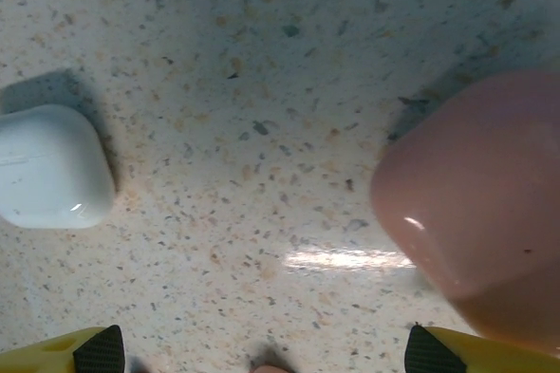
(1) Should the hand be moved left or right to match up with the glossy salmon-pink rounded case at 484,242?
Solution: right
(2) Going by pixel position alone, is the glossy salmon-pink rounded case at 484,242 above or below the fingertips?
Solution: above
